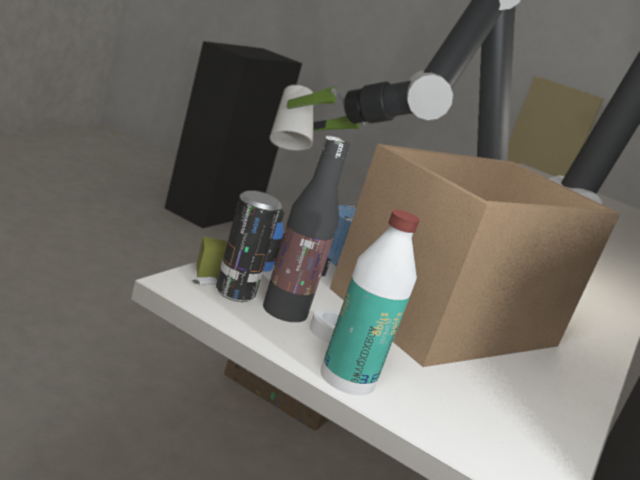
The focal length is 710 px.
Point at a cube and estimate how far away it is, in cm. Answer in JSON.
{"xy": [210, 257], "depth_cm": 91.9}
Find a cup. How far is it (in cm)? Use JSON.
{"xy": [293, 122], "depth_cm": 128.5}
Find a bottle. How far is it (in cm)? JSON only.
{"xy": [372, 309], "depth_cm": 73.7}
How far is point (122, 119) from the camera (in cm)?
441.2
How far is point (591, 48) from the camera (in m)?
3.380
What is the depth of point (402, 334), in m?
0.906
